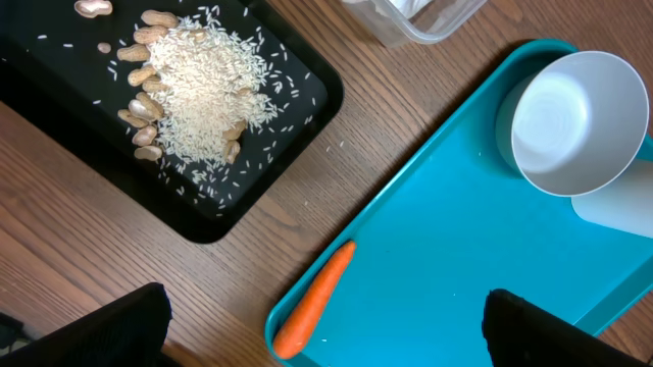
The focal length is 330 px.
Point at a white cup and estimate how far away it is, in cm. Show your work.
Pixel: (572, 116)
Edge pixels: (541, 71), (613, 180)
Span in pixels = √((613 - 541)² + (180 - 71)²) = 131 px
Physical span ≈ 11.5 cm
Depth = focal length · physical span / span in pixels = 330 · 11.5 / 131 = 29.0 cm
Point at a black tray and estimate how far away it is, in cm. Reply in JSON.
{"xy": [57, 75], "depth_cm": 27.6}
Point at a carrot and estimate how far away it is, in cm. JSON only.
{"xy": [293, 335], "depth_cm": 32.0}
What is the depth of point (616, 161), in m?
0.29
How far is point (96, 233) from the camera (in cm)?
31.3
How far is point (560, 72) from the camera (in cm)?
29.7
